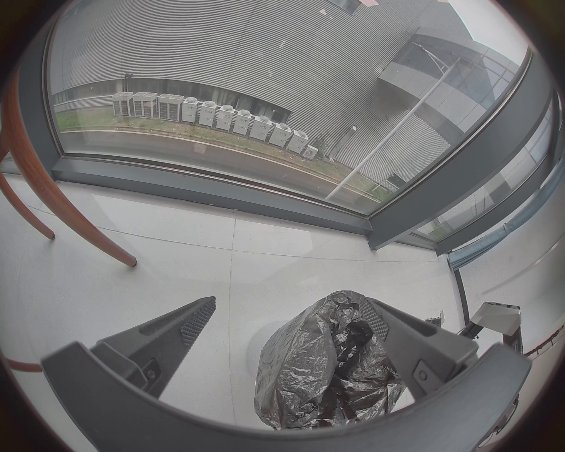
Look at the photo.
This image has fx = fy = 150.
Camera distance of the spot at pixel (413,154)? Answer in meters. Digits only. 0.414
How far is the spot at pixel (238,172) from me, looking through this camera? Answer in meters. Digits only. 0.493
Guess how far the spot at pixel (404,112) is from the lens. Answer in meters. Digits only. 0.291
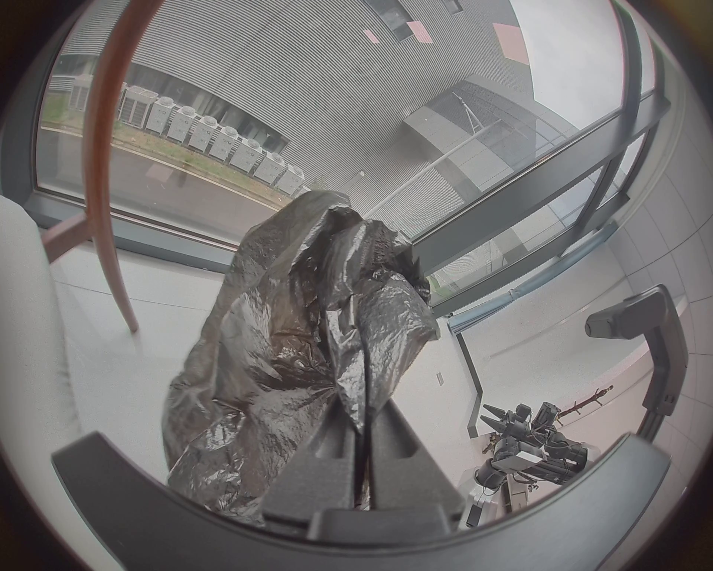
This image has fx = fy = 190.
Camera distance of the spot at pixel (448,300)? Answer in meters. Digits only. 2.107
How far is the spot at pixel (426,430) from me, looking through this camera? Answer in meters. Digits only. 1.022
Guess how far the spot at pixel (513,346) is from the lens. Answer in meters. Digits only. 2.216
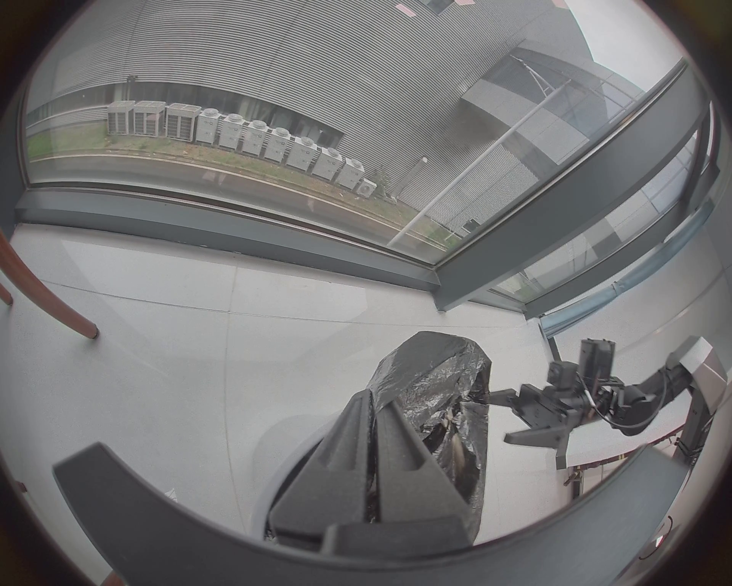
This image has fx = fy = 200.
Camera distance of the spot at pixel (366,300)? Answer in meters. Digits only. 0.543
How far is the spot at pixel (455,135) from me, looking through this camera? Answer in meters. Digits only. 0.319
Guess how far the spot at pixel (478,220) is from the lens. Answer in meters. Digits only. 0.557
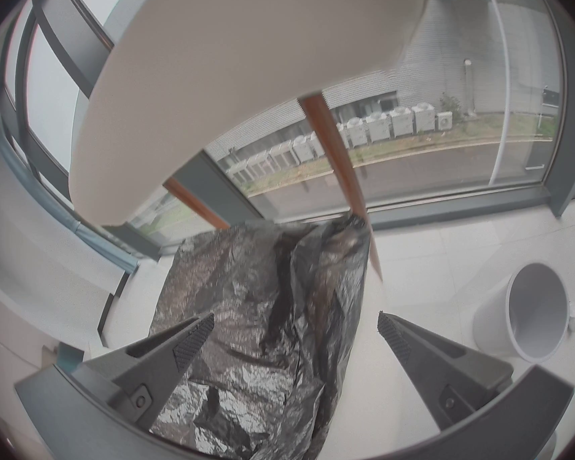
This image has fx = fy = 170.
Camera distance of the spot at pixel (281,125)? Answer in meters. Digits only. 0.498
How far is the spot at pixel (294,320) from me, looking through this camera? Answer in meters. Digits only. 0.162
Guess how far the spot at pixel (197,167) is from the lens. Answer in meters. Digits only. 0.576
